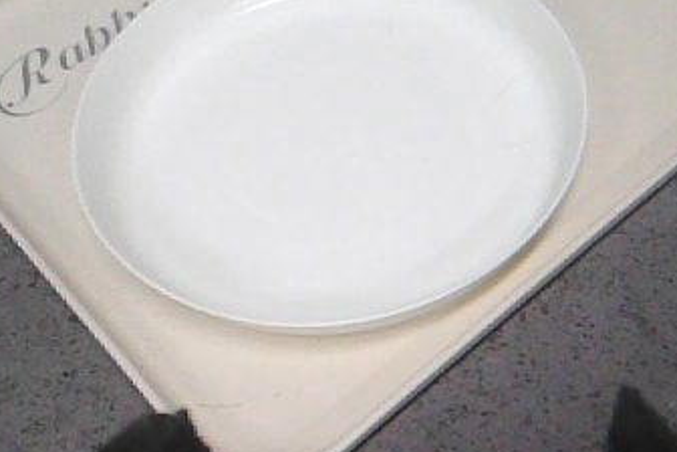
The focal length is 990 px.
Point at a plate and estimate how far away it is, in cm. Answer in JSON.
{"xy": [335, 126], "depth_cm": 37.0}
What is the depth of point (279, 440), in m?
0.304
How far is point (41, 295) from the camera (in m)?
0.342
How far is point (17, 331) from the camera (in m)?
0.334
